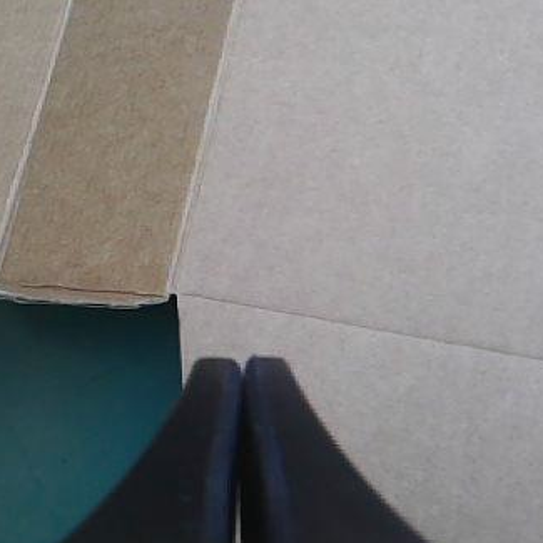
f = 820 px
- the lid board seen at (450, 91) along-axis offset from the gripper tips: 18 cm
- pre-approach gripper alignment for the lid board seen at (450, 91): Right: 7 cm and up: 1 cm
